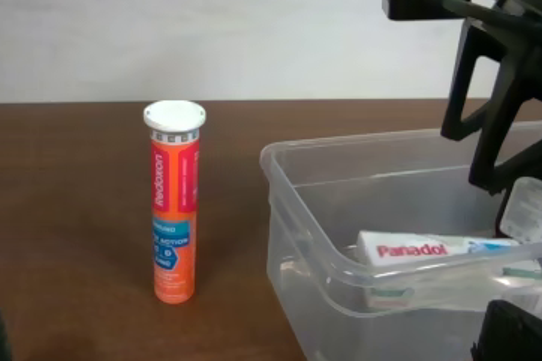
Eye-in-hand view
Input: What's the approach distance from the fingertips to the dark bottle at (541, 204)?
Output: I'd say 0.239 meters.
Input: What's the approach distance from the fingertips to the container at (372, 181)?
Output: I'd say 0.262 meters.
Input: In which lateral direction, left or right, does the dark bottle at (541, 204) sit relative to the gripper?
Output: Right, no doubt.
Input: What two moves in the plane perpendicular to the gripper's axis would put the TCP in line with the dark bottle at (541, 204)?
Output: Go 0.219 meters to the right and 0.118 meters down.
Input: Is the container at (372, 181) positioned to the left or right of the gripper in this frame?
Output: It's right for the container at (372, 181).
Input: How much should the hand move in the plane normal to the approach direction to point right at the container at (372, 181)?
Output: Aligning the claw with the container at (372, 181) in the gripper frame takes 0.096 meters to the right and 0.111 meters down.
